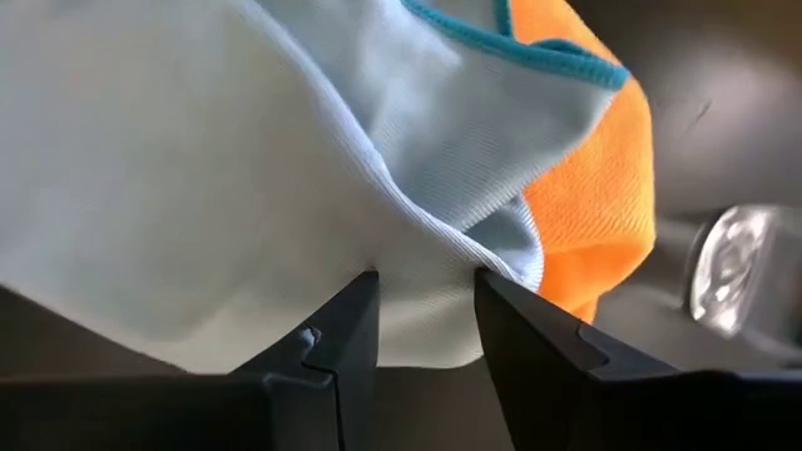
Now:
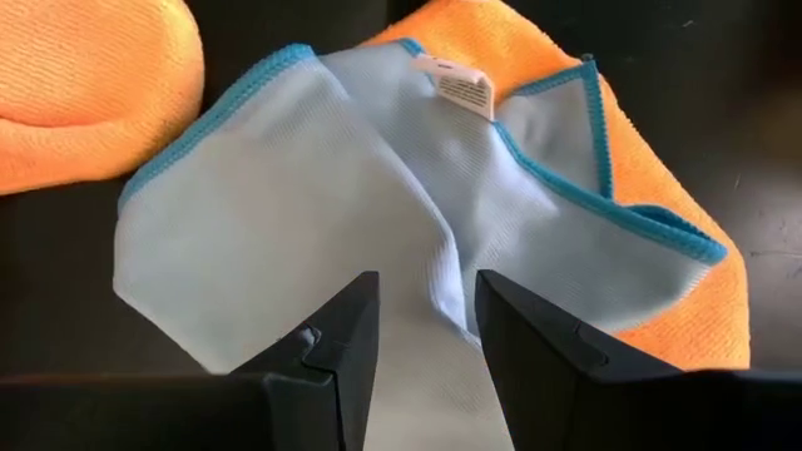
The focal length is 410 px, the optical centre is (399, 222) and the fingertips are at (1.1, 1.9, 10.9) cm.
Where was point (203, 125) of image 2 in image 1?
out of view
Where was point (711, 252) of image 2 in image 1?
[615, 76]
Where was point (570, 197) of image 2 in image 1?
[470, 41]
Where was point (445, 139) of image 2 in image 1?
out of view
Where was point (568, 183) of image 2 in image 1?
[465, 26]
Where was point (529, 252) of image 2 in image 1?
[434, 108]
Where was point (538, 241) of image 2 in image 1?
[442, 95]
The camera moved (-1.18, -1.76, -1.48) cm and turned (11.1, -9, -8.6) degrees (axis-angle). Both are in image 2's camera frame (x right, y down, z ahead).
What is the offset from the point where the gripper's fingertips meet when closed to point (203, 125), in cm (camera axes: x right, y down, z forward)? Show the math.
In image 1: out of view, so can't triangulate
Depth ≈ 14.1 cm
Right of the camera = (x − centre x) × depth ÷ focal length = (203 − 399) × 14.1 ÷ 410 = -6.7 cm
Down from the camera = (y − centre y) × depth ÷ focal length = (125 − 222) × 14.1 ÷ 410 = -3.3 cm
Offset = (right, down, depth) − fingertips = (-6.7, -3.3, 14.1) − (1.1, 1.9, 10.9) = (-7.8, -5.2, 3.2) cm
Between the fingers? no
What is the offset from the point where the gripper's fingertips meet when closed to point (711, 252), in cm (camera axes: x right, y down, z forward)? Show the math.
In image 1: (615, 76)
Lens distortion: small
Corrected for the turn = (615, 76) rotated by (-11.1, 9, 8.6) degrees = (709, 190)
Disparity in y = 190 − 252 = -62 px
Pixels from centre = 190 − 222 = -32 px
Depth = (focal length × move down − pixels from centre × move ahead) ÷ disparity = (410 × (-1.76) − (-32) × (-1.48)) ÷ (-62) = (-721.6 − 47.36) ÷ (-62) = -768.96 ÷ (-62) = 12.4 cm
Right of the camera ≈ 9.6 cm
Down from the camera ≈ 0.9 cm
Offset = (right, down, depth) − fingertips = (9.6, 0.9, 12.4) − (1.1, 1.9, 10.9) = (8.5, -1.0, 1.5) cm
Between the fingers? no
